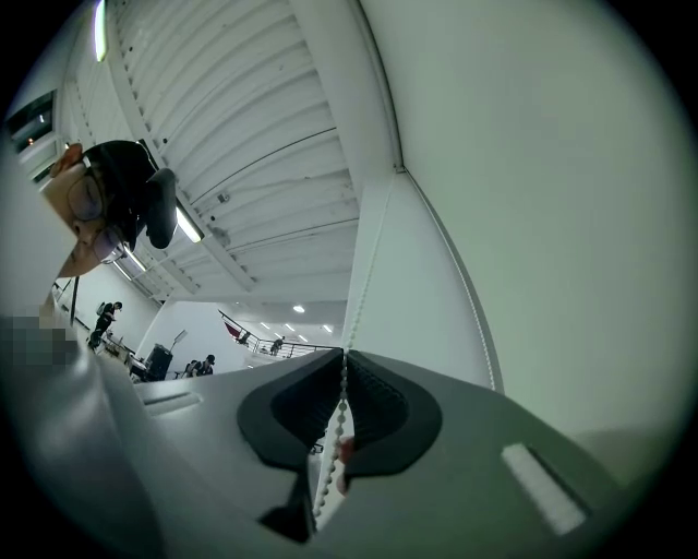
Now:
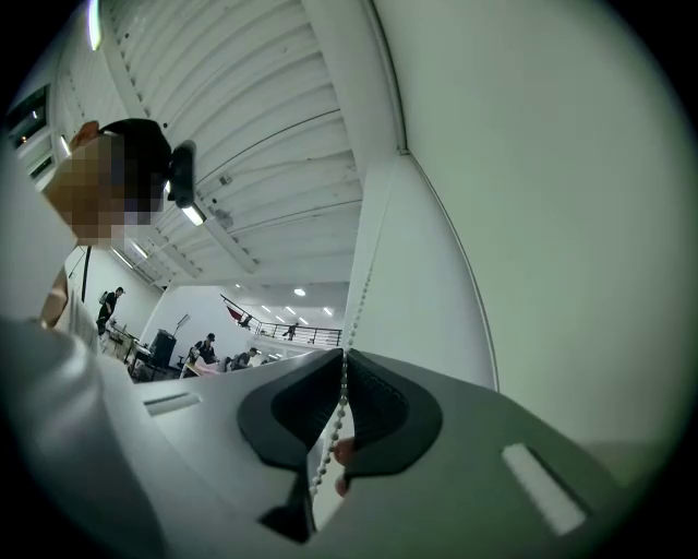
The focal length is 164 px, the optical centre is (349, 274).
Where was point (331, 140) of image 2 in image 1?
[327, 158]
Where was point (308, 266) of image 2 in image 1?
[306, 285]
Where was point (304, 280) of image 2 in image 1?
[303, 297]
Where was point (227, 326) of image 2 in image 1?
[225, 344]
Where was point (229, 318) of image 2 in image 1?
[227, 334]
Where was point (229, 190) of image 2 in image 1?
[227, 208]
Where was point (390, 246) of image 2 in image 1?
[387, 274]
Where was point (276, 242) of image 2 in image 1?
[274, 260]
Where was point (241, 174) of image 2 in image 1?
[239, 192]
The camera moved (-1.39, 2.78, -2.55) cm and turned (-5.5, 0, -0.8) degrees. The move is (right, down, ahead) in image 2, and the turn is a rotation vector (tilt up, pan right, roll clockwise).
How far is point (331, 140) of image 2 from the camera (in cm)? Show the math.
Match in image 1: (327, 158)
Lens distortion: too large to triangulate
Estimated depth ≈ 93.1 cm
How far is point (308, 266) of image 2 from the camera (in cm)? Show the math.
Match in image 1: (306, 285)
Lens distortion: small
Corrected for the turn = (306, 285) rotated by (5.5, 0, 0.8) degrees = (306, 269)
Shift in y = 269 - 266 = 3 px, too small to triangulate
Estimated depth ≈ 190.1 cm
